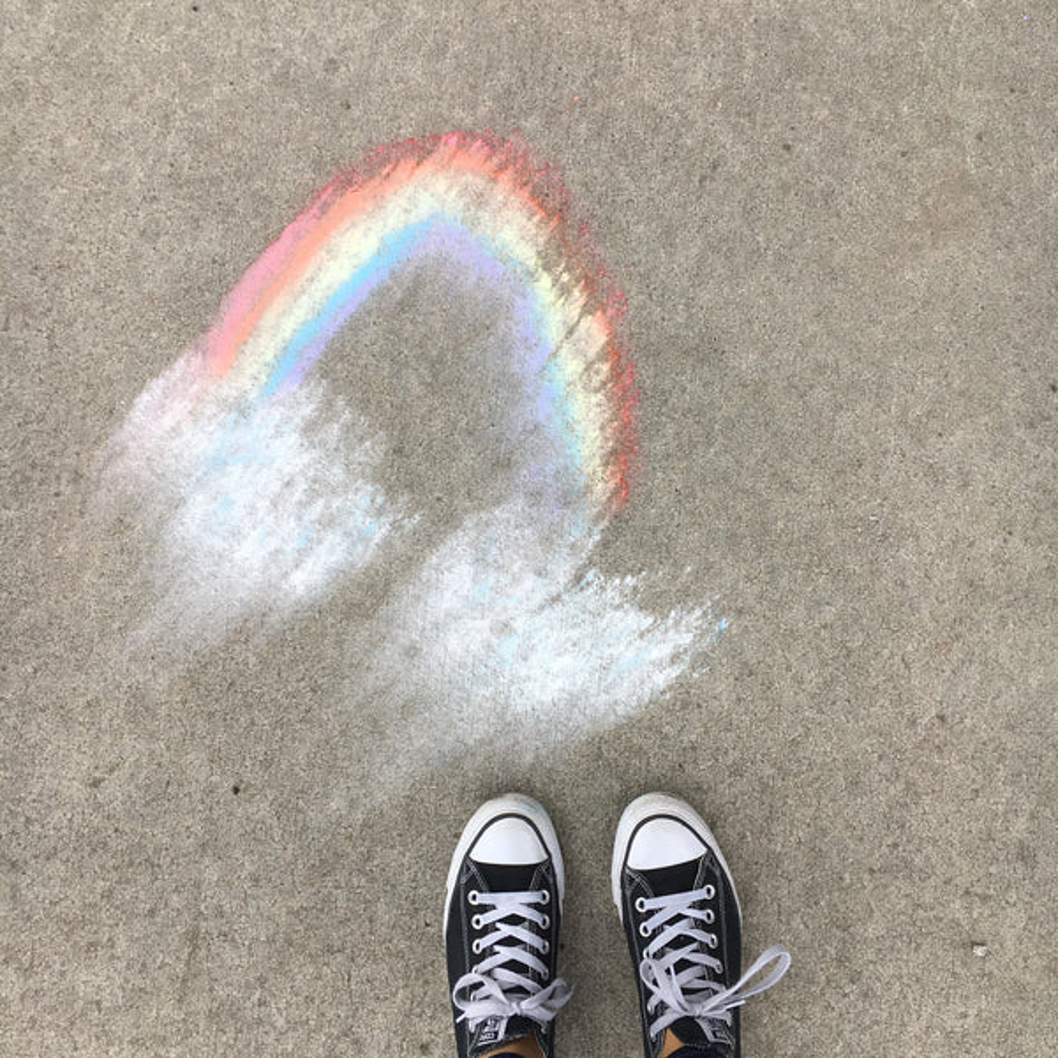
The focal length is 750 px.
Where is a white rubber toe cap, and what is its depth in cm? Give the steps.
Location: (663, 845)
Edge pixels: (628, 852), (700, 840)
Size in the image = √((700 − 628)² + (852 − 840)²) = 73 px
Physical size ≈ 6.3 cm
Distance = focal length × physical size / size in the image = 750 × 6.3 / 73 = 64.7 cm
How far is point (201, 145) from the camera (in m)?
0.671
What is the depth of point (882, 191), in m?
0.672
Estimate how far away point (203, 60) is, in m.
0.673
